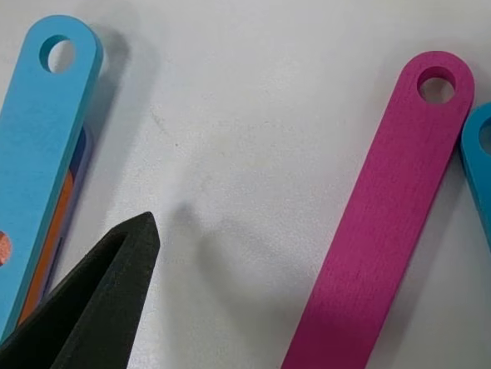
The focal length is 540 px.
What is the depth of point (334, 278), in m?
0.124
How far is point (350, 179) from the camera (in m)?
0.133
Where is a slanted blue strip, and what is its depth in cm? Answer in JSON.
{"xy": [47, 97], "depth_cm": 13.1}
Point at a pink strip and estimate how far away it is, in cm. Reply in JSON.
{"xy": [365, 263], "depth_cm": 12.3}
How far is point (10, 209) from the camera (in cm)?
13.1
